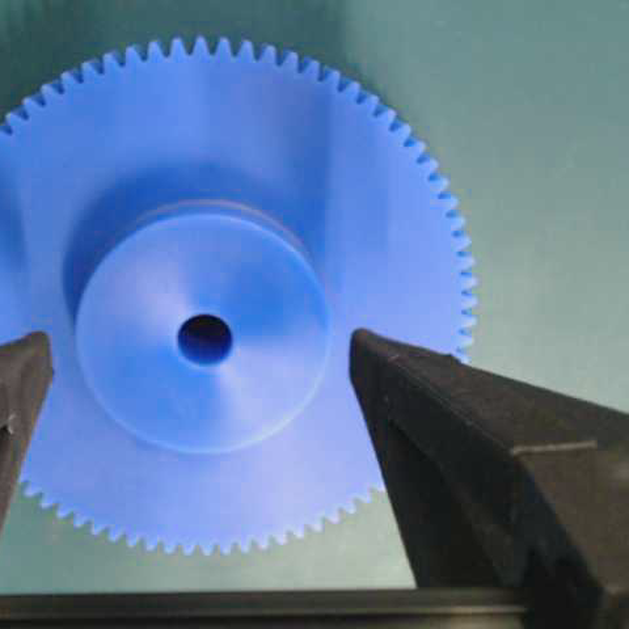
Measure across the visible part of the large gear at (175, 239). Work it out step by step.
Real size ≈ 12.6 cm
Edge pixels: (68, 71), (349, 512)
Apparent size = √((349 - 68)² + (512 - 71)²) = 523 px
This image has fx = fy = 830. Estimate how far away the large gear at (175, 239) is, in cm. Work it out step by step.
Distance from the camera = focal length · real size / apparent size = 830 · 12.6 / 523 = 20.0 cm
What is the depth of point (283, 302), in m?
0.185
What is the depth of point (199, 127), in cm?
18.2
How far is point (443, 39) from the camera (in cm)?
18.8
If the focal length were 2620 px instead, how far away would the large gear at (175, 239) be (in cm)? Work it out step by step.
Distance from the camera = focal length · real size / apparent size = 2620 · 12.6 / 523 = 63.1 cm
